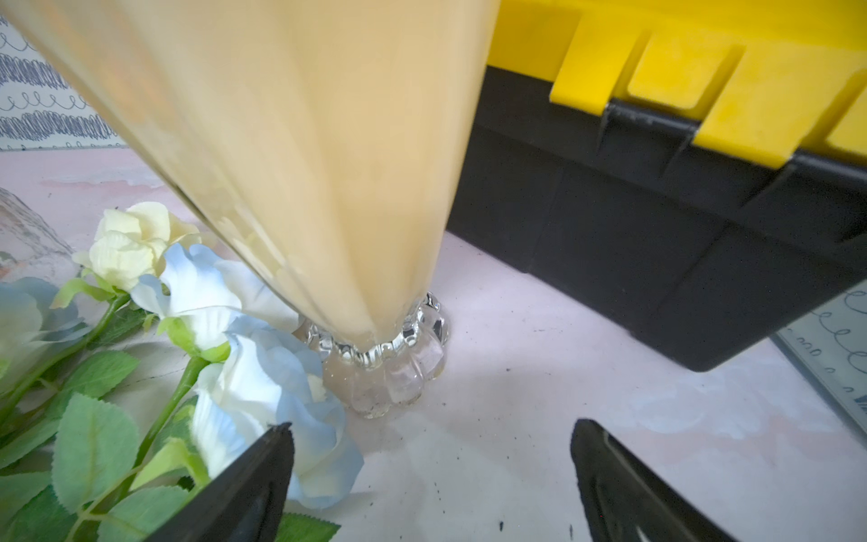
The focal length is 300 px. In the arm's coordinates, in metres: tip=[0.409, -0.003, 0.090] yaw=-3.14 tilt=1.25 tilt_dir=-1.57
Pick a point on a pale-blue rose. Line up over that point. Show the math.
Pale-blue rose: at (263, 390)
Spot straight below the gripper: (429, 492)
Offset right in the image ~ -0.065 m
Offset up in the image ~ 0.019 m
Image right, in the arm's axes = (cos(yaw), sin(yaw)) = (cos(-3.14), sin(-3.14)) = (-1.000, -0.002)
Image up, in the arm's axes = (-sin(yaw), cos(yaw)) = (0.002, -1.000)
Move = offset right * image right + offset up * image up = -0.065 * (-1.000, -0.002) + 0.019 * (0.002, -1.000) = (0.065, -0.019) m
New position = tip + move = (0.409, -0.003) + (0.065, -0.019) = (0.474, -0.022) m
Distance to move = sqrt(0.065**2 + (-0.019)**2) = 0.068 m
Lined up already (within 0.02 m)? 0.068 >= 0.02, so no
